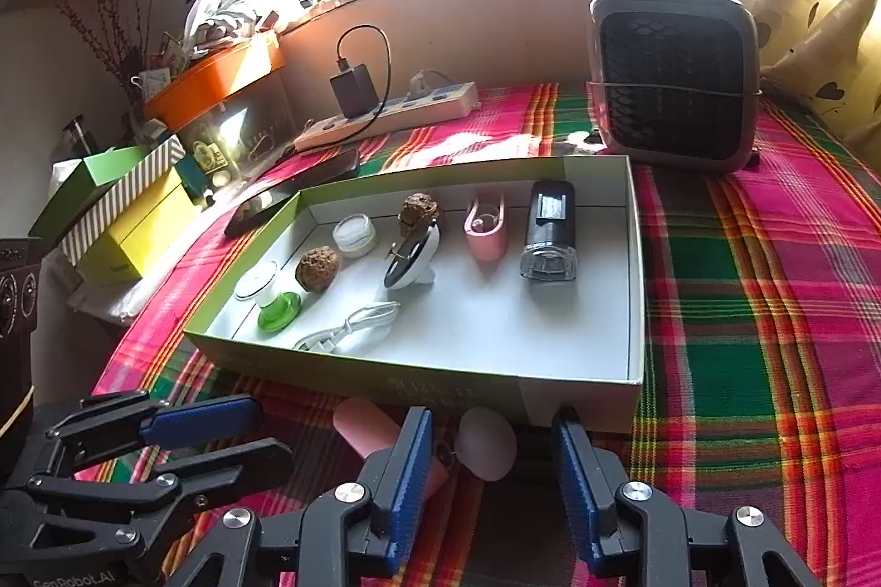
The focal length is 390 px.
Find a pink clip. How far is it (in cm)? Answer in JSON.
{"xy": [485, 229], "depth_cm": 21.4}
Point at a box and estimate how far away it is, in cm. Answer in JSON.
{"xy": [499, 340], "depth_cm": 17.3}
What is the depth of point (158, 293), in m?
0.316
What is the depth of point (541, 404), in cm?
12.5
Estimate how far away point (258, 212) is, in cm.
33.4
